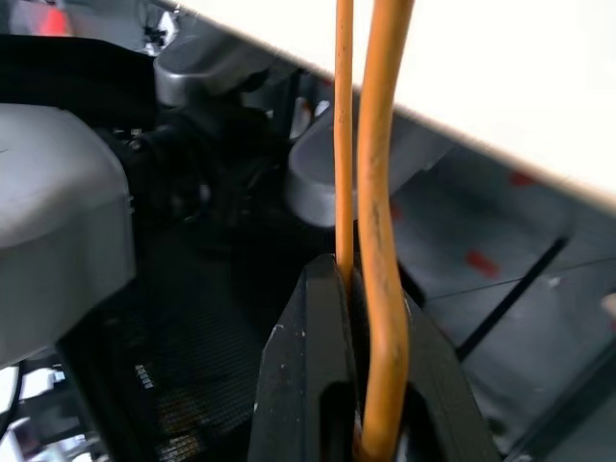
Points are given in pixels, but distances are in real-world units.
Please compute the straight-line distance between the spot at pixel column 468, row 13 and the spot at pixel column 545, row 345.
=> 96.5 cm
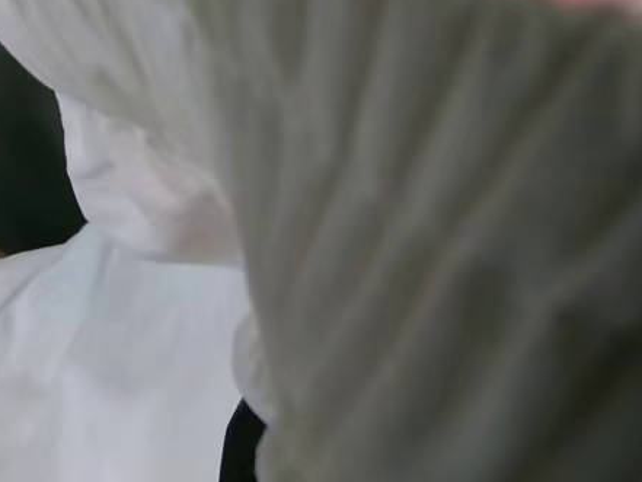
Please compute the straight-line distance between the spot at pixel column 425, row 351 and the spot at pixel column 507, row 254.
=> 2.4 cm
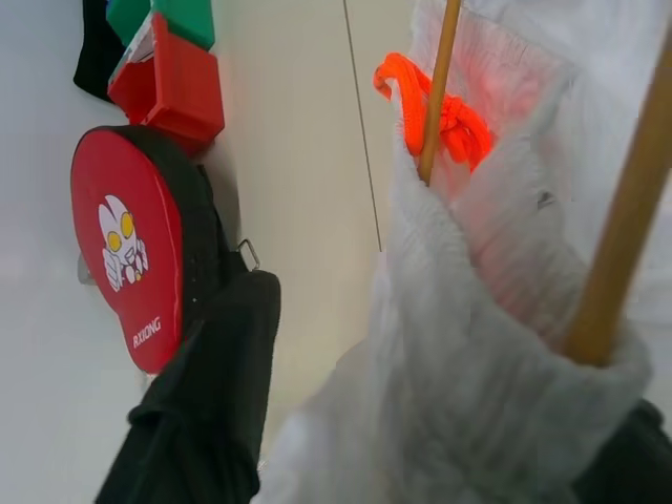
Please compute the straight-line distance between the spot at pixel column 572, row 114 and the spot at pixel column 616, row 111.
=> 1.7 cm
